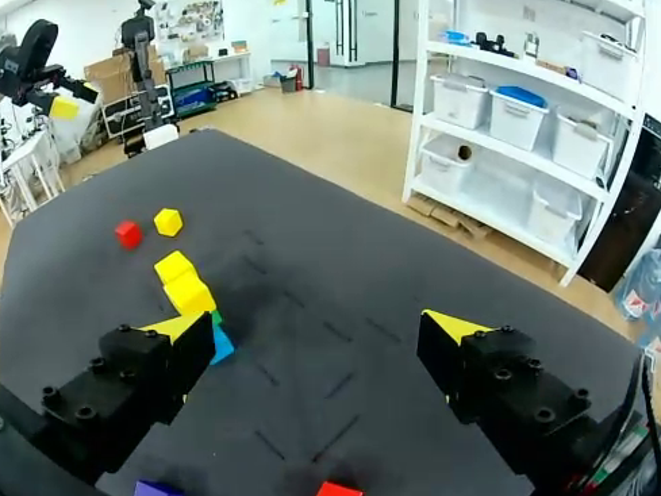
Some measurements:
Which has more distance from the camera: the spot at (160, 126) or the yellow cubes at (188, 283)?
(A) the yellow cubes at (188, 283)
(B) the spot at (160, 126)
B
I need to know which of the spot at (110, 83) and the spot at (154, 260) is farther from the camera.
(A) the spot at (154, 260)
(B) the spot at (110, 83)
B
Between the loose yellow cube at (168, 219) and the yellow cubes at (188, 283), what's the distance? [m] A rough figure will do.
0.2m
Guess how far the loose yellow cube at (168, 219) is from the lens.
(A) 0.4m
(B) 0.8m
A
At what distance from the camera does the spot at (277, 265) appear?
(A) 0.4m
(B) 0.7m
A
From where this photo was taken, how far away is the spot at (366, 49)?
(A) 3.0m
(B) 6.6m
A
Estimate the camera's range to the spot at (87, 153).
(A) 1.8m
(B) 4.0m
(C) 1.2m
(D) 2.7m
D
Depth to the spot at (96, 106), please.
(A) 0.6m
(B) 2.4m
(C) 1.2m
B
